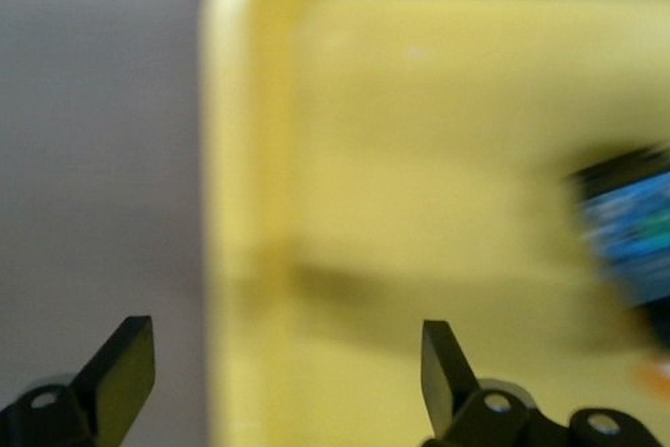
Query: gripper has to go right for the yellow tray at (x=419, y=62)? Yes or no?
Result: Yes
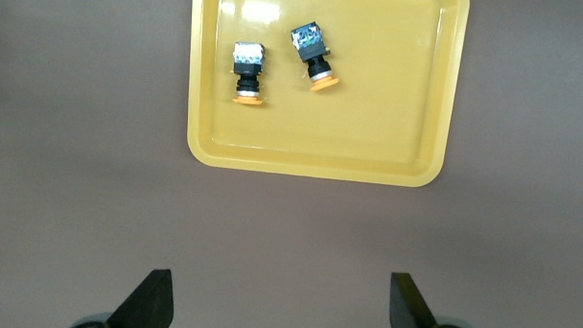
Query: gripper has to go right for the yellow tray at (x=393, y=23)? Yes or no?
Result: Yes
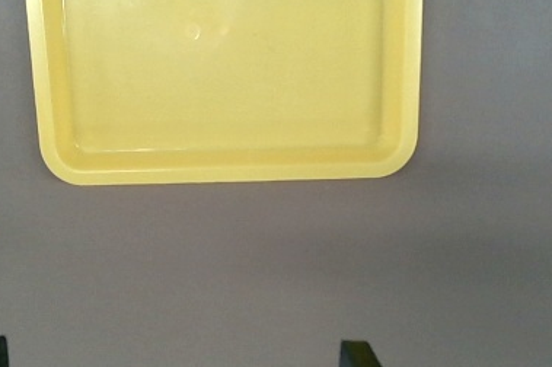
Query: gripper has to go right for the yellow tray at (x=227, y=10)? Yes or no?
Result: Yes
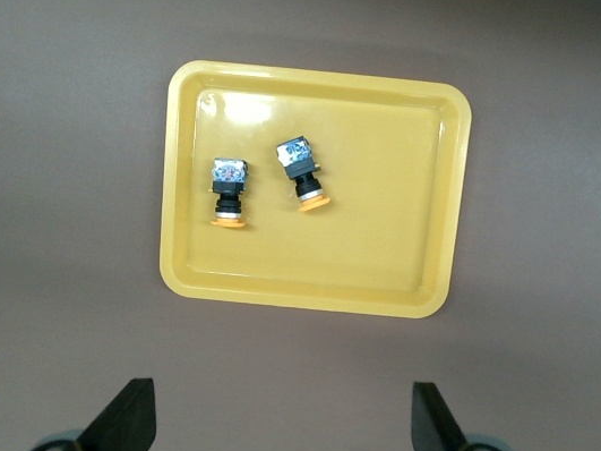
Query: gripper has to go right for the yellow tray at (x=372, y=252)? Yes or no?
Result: Yes
